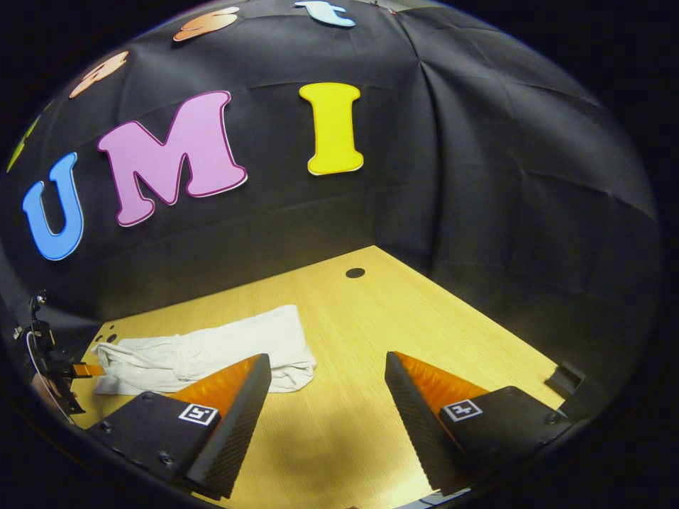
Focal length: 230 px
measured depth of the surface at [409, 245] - 780 mm
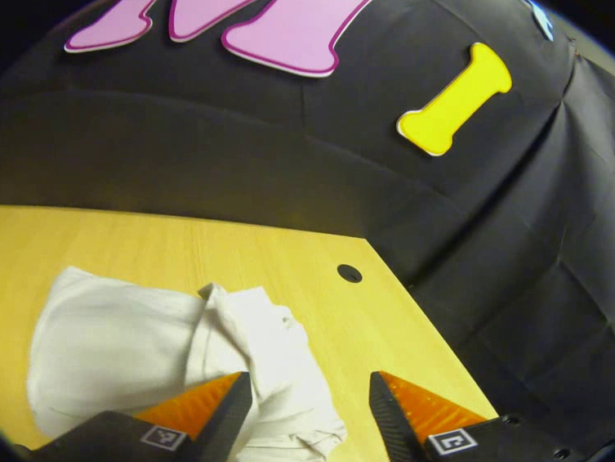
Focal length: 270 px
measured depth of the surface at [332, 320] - 377 mm
